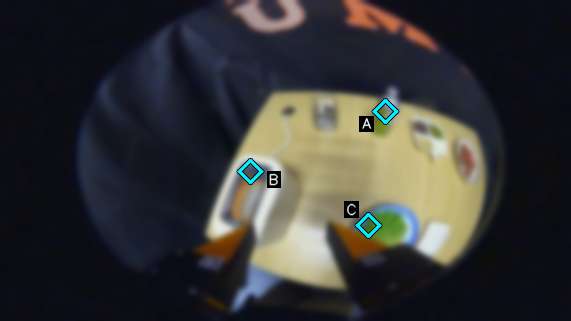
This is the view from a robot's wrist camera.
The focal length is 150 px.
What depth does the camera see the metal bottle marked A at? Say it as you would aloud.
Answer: Thirty centimetres
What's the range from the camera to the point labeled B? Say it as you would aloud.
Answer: Thirty-one centimetres
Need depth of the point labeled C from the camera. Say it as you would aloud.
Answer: Thirty centimetres
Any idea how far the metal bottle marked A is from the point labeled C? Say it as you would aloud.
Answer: Thirty-four centimetres
